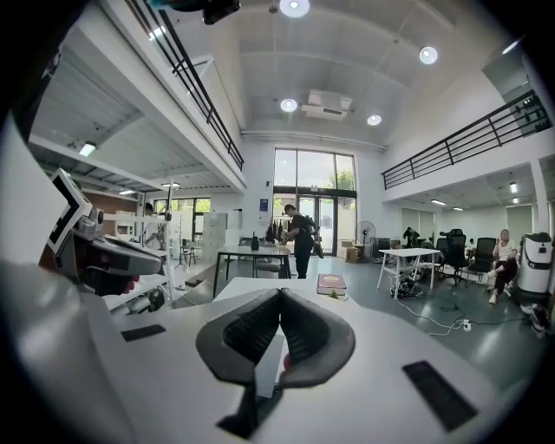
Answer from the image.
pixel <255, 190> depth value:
4860 mm
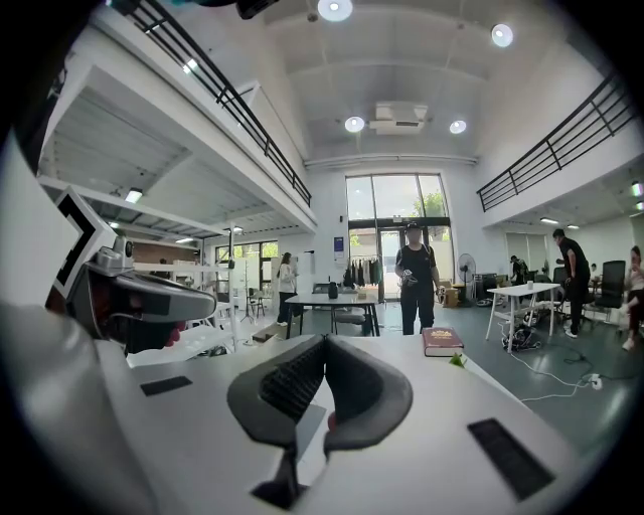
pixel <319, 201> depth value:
5061 mm
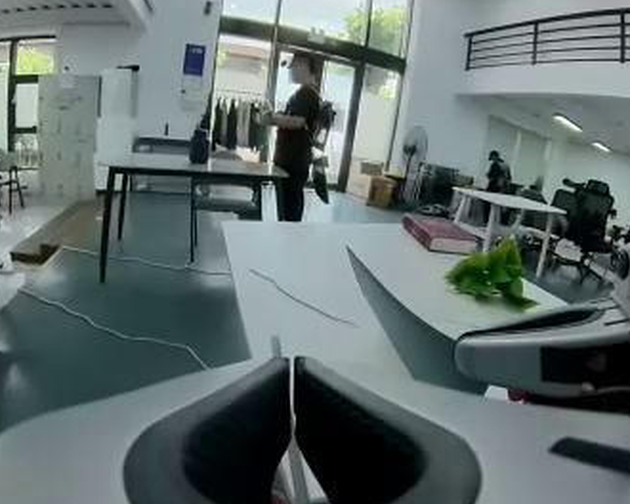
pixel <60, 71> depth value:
2725 mm
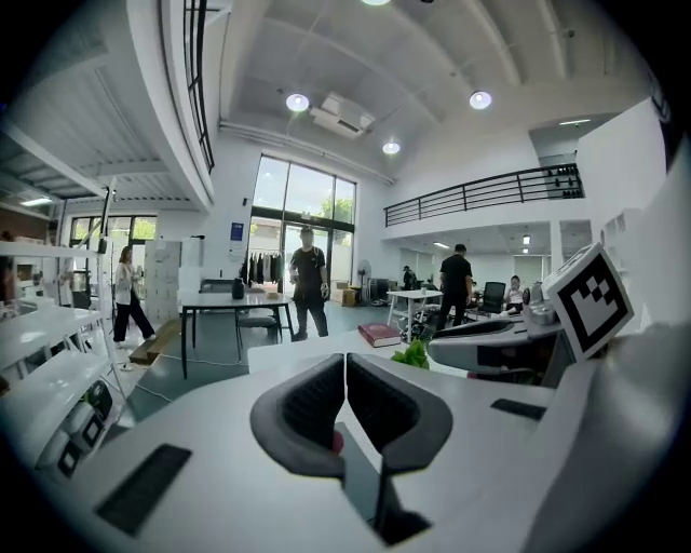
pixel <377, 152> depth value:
5568 mm
